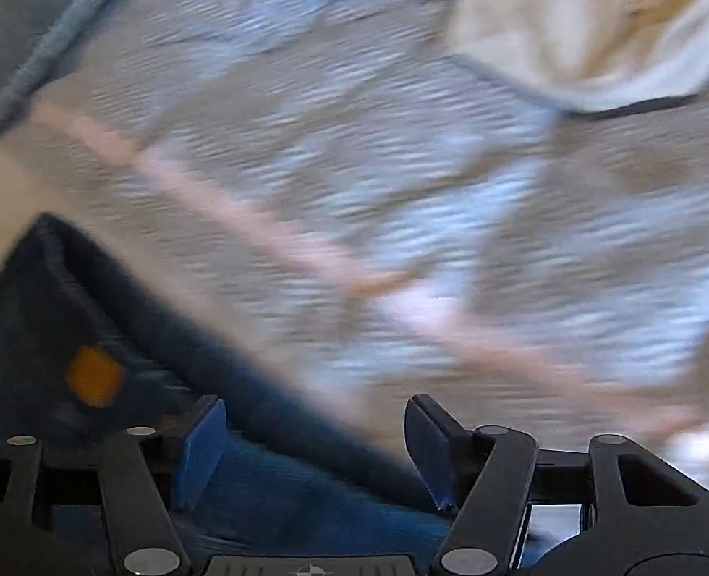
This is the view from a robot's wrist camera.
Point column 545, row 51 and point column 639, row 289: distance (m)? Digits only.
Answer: 0.170
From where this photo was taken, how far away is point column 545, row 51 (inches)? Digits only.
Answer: 12.1
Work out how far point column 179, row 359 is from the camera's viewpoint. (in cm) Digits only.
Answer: 27.9
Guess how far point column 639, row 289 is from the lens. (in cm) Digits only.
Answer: 23.0
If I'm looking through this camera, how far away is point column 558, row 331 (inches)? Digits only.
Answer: 9.6
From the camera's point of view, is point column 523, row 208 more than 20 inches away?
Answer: No.
